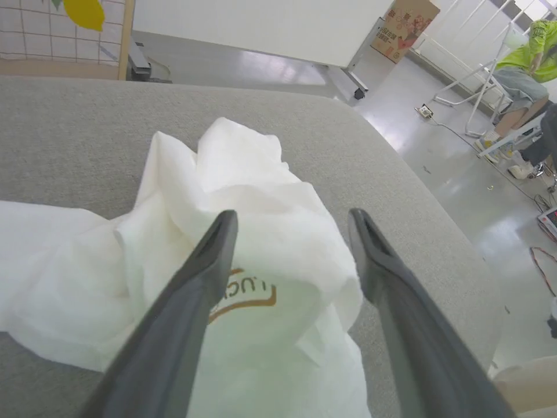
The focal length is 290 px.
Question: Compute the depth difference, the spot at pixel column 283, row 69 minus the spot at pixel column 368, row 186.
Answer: That's about 0.939 metres.

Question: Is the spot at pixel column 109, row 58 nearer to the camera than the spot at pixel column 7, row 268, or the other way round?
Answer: The spot at pixel column 7, row 268 is in front.

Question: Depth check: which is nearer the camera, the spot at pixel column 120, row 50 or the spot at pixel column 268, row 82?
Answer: The spot at pixel column 120, row 50 is nearer the lens.

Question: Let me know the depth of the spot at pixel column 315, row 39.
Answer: The camera is 1.189 metres from the spot at pixel column 315, row 39.

